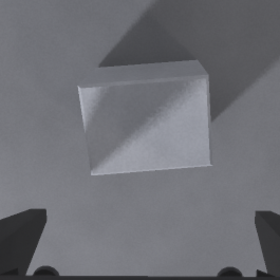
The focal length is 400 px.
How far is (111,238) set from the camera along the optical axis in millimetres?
185

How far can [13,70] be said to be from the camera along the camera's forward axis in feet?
0.54

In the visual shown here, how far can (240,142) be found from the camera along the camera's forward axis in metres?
0.17

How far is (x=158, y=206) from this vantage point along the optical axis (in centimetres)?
17.9

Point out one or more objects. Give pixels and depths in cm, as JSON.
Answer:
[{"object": "block", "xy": [147, 117], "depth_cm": 12.6}]

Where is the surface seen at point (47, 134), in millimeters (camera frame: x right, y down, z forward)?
(-38, -2, 171)

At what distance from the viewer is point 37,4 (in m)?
0.16

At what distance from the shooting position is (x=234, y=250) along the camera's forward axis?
18.5 cm

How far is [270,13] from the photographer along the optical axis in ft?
0.50

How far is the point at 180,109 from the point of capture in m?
0.12
